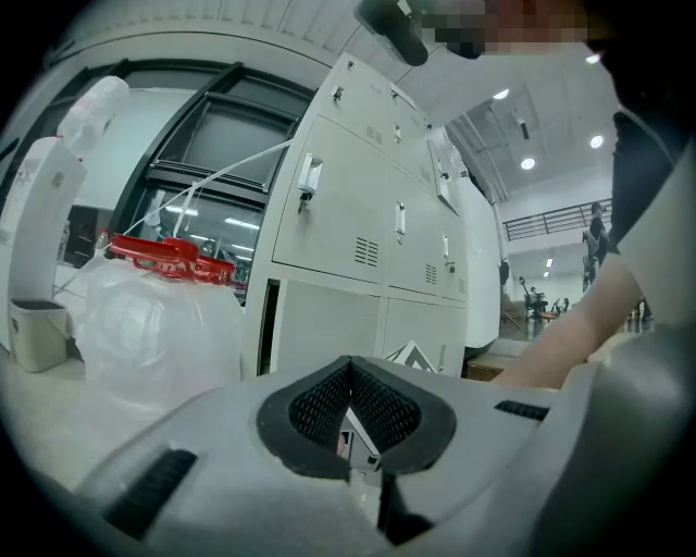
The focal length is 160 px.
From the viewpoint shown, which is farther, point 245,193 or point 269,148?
point 269,148

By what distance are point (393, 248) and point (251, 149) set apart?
4.214 feet

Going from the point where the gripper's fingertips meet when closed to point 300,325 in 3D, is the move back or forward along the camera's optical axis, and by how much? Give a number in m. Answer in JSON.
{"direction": "forward", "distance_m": 0.182}

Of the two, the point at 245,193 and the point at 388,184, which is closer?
the point at 388,184

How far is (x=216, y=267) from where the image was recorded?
0.36m

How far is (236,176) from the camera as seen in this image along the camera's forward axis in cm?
82.5

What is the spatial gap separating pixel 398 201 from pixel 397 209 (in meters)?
0.03

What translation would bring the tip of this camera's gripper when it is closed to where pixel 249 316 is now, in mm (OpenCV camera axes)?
(-174, 11, 136)

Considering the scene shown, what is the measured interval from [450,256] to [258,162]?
1320mm

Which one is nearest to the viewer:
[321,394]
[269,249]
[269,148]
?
[321,394]

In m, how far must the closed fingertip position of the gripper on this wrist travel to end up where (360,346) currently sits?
0.27

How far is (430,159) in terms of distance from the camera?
2.217 feet

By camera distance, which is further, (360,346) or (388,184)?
(388,184)

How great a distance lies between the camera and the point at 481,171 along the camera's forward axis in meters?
3.98

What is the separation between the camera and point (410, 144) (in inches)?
23.36

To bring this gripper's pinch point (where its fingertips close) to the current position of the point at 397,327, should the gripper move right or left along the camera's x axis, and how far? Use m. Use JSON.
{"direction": "right", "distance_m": 0.123}

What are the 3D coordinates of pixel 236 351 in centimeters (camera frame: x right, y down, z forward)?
(-18.6, 12.3, 22.7)

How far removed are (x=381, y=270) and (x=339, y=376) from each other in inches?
13.63

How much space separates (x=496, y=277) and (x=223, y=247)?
171.6cm

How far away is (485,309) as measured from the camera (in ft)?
2.40

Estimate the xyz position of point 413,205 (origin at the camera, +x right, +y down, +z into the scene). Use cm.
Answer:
(22.7, -25.6, 52.9)

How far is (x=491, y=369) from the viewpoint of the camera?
0.58 m

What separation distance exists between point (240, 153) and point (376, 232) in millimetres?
1221

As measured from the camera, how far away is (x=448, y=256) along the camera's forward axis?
63.5cm

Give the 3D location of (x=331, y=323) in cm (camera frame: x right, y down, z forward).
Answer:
(-3.7, 9.4, 32.5)

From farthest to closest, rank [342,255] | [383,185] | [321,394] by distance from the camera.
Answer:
[383,185] → [342,255] → [321,394]

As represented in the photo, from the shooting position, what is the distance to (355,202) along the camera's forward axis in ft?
1.27
